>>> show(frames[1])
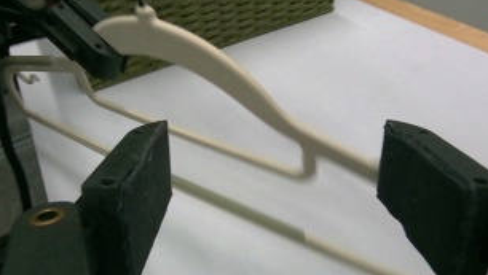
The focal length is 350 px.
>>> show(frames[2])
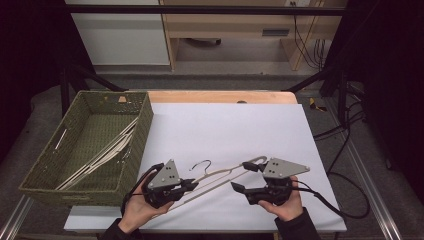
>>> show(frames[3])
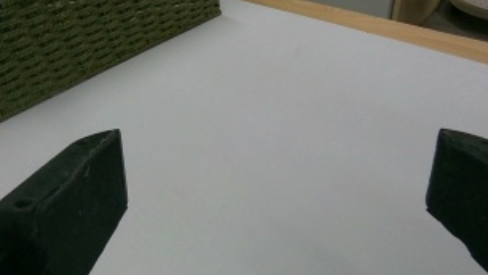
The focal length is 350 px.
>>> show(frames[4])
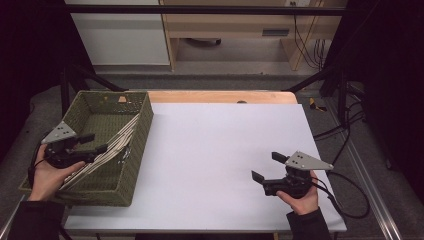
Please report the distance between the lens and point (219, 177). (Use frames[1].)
About 29.6 cm

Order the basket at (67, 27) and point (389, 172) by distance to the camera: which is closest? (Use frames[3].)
Point (389, 172)

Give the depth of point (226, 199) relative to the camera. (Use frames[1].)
About 26.7 cm

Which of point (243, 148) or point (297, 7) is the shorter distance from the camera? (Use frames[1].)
Point (243, 148)

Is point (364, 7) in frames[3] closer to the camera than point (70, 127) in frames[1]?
No

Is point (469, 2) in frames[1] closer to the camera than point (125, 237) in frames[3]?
No

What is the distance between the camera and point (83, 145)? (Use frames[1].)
About 33.3 cm

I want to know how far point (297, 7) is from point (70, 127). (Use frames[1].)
About 32.9 cm

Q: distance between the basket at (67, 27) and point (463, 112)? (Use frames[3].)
About 43.2 cm

